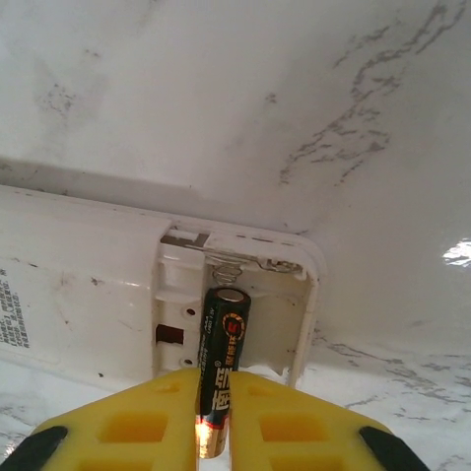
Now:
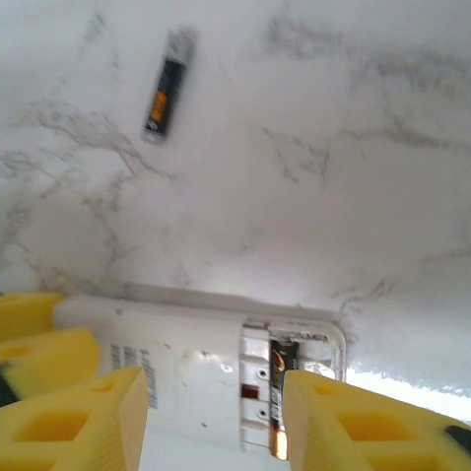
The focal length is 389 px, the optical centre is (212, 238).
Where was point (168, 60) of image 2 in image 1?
out of view
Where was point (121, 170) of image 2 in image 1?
out of view
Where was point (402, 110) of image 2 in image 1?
out of view
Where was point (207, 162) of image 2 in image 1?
out of view
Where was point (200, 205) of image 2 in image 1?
out of view
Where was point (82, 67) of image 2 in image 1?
out of view
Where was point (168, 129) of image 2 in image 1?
out of view
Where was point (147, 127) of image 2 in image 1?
out of view
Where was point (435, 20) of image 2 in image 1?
out of view
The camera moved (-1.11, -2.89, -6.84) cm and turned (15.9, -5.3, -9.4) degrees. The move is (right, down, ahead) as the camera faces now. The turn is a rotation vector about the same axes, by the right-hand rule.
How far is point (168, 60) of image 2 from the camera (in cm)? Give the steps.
In image 1: out of view, so can't triangulate
Depth by eye ≈ 15.0 cm
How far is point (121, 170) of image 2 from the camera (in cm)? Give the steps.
In image 1: out of view, so can't triangulate
Depth by eye ≈ 17.5 cm
